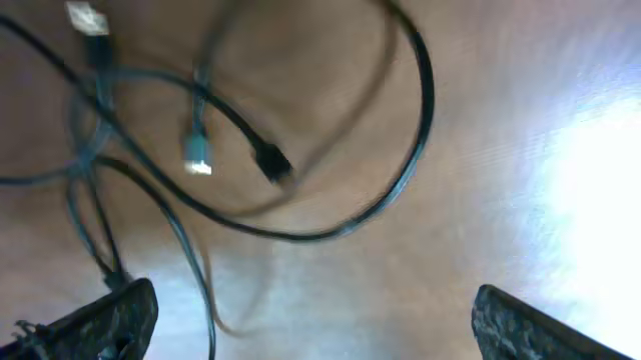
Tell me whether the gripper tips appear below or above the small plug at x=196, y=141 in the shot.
In the shot, the gripper tips are below the small plug at x=196, y=141.
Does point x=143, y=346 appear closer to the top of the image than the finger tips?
No.
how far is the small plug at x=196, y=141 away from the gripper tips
Distance is 7.0 in.
